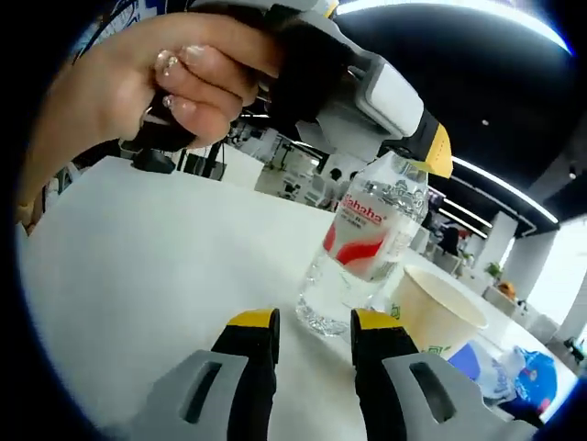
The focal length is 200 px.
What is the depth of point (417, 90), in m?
2.15
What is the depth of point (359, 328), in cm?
8.4
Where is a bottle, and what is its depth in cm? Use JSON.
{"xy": [382, 210], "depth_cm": 10.5}
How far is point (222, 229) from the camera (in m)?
0.24
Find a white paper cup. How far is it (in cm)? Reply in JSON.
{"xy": [438, 317], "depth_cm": 7.0}
